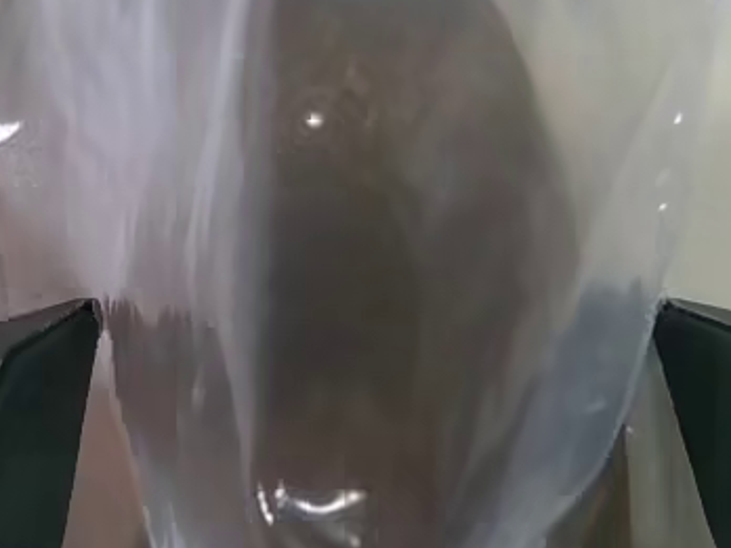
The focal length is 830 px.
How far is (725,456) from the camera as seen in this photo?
0.290ft

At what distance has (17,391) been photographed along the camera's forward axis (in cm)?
7.4

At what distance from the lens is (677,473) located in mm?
97

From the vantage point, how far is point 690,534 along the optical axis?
0.097 m

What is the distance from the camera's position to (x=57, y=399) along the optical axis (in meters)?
0.086

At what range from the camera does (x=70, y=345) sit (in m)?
0.090

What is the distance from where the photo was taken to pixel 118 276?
0.365 ft
